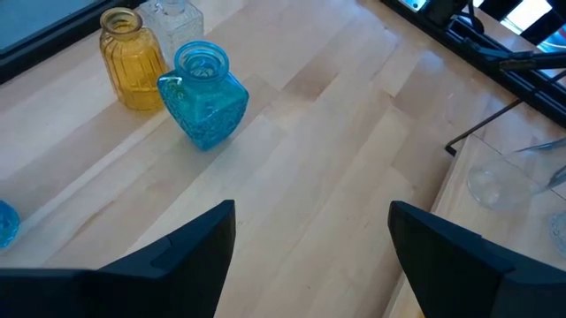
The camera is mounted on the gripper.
Query: What translation, sideways and vertical only, points the jaws at the teal squarish vase at (x=203, y=106)?
Result: left by 88 mm, then up by 12 mm
Query: teleop check: sideways distance from claw to the amber vase at (x=133, y=62)?
Result: left by 166 mm
Query: Estimate how much forward motion is left before the fingertips draw level with the teal squarish vase at (x=203, y=106).
Result: around 175 mm
Query: How far should the end effector advance along its axis to be level with the amber vase at (x=133, y=62)?
Result: around 209 mm
